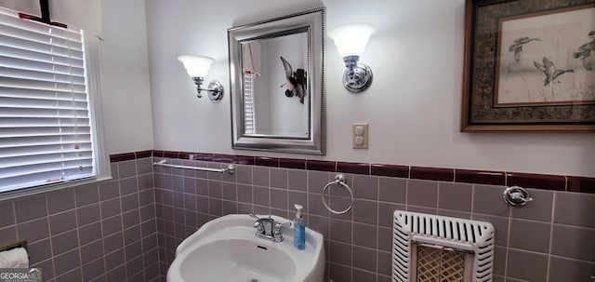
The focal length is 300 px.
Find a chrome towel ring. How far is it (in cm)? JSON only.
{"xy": [339, 183], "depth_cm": 137.1}
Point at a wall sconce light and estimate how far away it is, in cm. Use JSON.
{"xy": [352, 53], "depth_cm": 122.5}
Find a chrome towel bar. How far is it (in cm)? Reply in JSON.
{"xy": [219, 170], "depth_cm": 165.2}
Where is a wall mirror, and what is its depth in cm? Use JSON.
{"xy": [278, 84], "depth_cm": 150.0}
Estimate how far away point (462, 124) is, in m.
1.15
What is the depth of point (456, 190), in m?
1.19
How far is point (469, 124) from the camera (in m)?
1.15
